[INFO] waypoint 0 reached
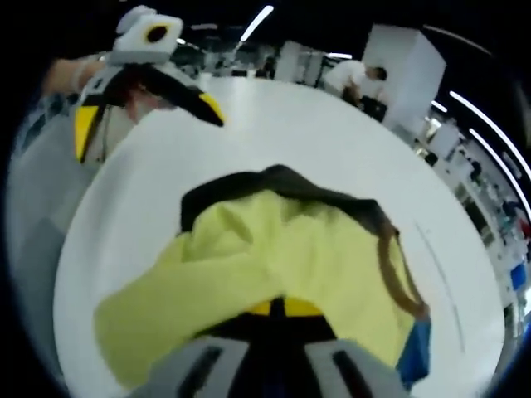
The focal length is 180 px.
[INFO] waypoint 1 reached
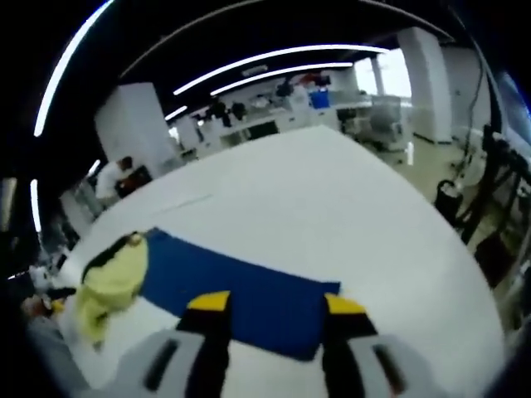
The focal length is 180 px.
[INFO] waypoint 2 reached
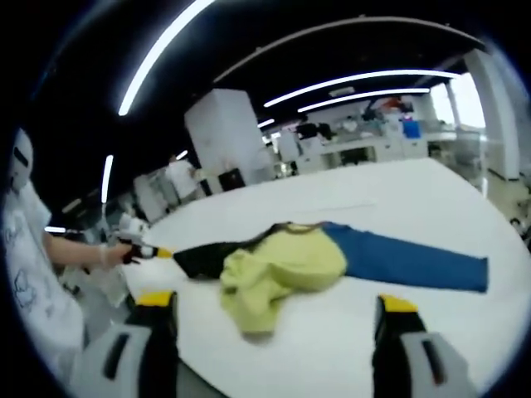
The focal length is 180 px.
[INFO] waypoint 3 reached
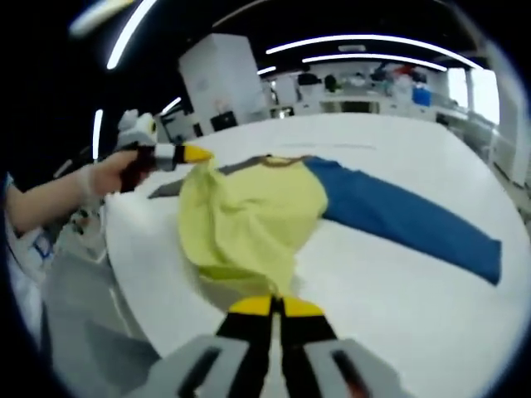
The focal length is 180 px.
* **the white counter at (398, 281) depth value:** 5 inches.
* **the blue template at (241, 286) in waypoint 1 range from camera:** 8 inches.
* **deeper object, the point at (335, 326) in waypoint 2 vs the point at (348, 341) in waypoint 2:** The point at (335, 326) in waypoint 2.
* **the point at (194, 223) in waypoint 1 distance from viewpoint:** 15 inches.
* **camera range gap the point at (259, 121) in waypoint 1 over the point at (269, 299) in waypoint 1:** 80 inches.
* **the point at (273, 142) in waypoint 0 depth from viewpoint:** 13 inches.
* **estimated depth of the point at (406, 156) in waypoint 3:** 13 inches.
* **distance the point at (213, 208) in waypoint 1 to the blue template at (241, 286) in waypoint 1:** 10 inches.
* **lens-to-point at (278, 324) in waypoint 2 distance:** 10 inches.
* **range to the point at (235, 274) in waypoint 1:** 9 inches.
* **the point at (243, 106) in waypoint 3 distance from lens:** 100 inches.
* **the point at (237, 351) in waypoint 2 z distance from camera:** 8 inches.
